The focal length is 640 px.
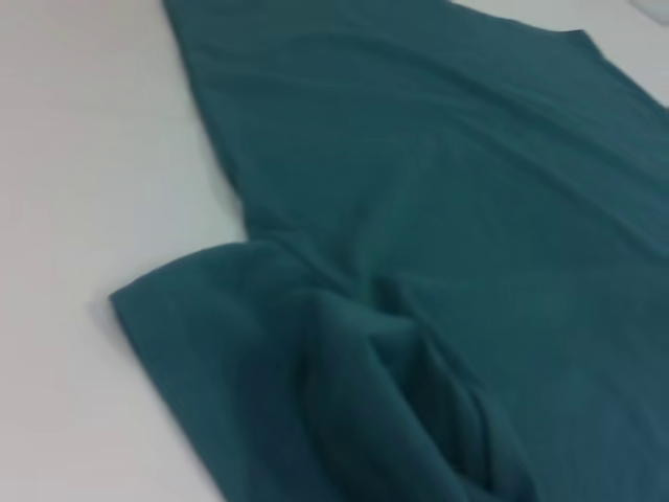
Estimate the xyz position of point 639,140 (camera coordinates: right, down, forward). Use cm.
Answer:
(28.1, -10.3, 58.0)

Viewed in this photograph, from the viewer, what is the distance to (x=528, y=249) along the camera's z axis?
0.380 metres

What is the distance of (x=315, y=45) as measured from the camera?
51.8 cm

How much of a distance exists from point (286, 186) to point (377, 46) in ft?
0.843

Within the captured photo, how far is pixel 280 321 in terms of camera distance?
26.8 centimetres

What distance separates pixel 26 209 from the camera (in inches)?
11.19

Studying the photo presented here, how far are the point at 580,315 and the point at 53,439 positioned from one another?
0.866ft

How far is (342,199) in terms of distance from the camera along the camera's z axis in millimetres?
363

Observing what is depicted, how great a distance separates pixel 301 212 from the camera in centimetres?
34.1

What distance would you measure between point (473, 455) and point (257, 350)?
91mm

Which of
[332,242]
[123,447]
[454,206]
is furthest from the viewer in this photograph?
[454,206]

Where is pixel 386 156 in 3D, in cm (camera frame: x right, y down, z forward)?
(3.8, -6.4, 41.5)

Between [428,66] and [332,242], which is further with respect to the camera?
[428,66]

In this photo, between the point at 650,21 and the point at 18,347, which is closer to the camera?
the point at 18,347

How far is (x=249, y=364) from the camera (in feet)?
0.823

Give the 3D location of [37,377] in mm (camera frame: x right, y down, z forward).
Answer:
(-101, 43, 224)

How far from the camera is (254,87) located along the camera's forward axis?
432mm

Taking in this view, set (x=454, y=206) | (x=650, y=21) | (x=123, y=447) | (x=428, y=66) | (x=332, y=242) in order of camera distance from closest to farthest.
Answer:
(x=123, y=447), (x=332, y=242), (x=454, y=206), (x=428, y=66), (x=650, y=21)

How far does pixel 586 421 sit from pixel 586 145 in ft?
1.029

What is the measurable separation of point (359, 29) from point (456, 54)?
0.324ft

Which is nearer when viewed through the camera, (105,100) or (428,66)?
(105,100)

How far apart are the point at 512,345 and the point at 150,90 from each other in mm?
260

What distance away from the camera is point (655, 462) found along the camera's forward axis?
27.9cm
